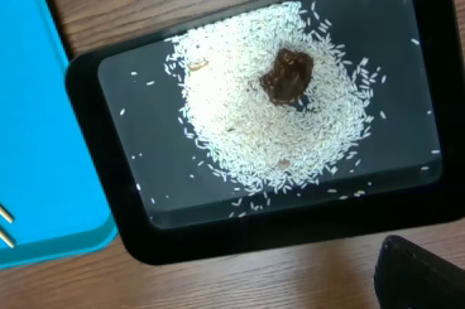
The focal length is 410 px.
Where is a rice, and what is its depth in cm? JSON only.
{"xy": [253, 133], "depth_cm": 33.3}
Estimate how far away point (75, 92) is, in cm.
32.7
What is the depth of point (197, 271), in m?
0.383
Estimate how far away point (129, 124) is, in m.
0.355
